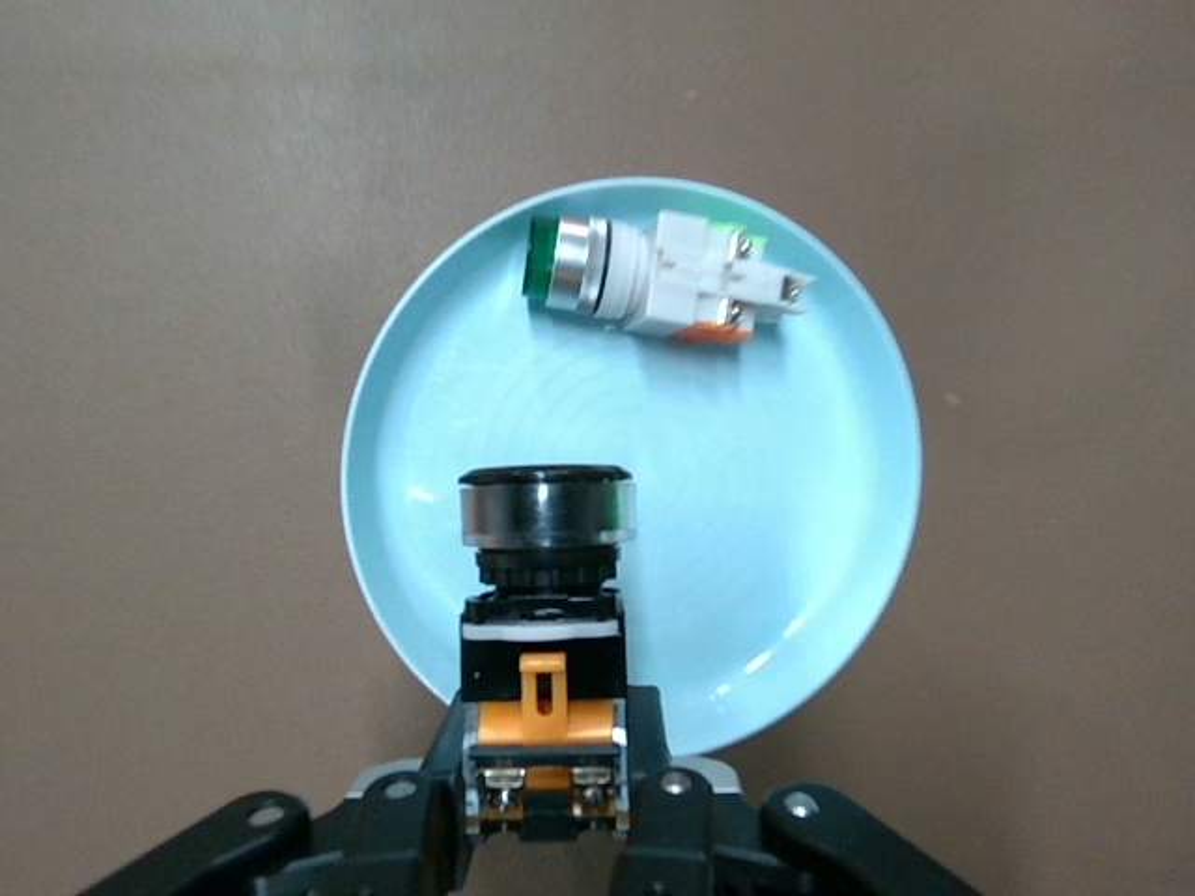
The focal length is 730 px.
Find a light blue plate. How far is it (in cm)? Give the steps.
Position in the image: (770, 448)
Opposite edges: (358, 391), (913, 520)
Size in the image = sqrt((913 - 358)^2 + (520 - 391)^2) = 570 px
Actual size ≈ 18.1 cm
Distance = focal length * actual size / size in the image = 730 * 18.1 / 570 = 23.2 cm
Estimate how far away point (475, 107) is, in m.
0.218
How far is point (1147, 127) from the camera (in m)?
0.258
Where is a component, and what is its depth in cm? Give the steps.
Position in the image: (695, 280)
Opposite edges: (528, 254), (800, 293)
Size in the image = sqrt((800 - 528)^2 + (293 - 254)^2) = 275 px
Actual size ≈ 7.9 cm
Distance = focal length * actual size / size in the image = 730 * 7.9 / 275 = 21.0 cm
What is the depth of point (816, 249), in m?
0.222
